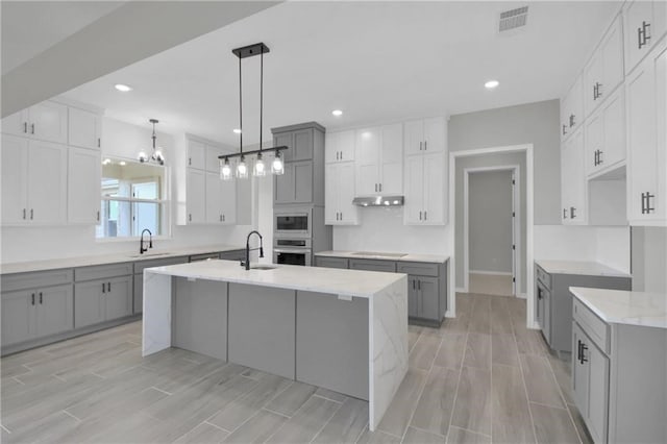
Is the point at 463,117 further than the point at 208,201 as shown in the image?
No

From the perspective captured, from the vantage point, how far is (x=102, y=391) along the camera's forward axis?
2469 mm

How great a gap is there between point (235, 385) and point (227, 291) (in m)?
0.83

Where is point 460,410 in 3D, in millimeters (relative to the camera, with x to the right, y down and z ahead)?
(924, 1372, 2248)

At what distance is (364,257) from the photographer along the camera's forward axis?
4.41 metres

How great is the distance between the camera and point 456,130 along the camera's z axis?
4.43m

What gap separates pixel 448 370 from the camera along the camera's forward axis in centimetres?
285

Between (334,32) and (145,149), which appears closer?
(334,32)

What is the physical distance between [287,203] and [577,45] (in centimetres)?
392

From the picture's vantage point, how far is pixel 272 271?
2.92m

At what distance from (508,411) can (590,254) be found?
2543mm

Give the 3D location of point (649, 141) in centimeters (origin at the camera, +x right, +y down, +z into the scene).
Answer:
(190, -48, 185)

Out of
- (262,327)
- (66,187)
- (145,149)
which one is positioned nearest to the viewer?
(262,327)

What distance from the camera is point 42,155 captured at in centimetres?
370

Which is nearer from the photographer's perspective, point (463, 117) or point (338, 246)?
point (463, 117)

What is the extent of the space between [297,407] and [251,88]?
326cm

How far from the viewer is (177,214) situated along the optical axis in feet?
18.2

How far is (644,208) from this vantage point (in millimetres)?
1895

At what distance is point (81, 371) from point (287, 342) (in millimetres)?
1913

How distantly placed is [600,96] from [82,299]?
5733 mm

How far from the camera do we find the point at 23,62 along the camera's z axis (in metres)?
1.84

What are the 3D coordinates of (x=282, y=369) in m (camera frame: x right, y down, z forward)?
(-0.44, 1.30, 2.71)

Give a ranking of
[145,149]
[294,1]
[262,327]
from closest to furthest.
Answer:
1. [294,1]
2. [262,327]
3. [145,149]
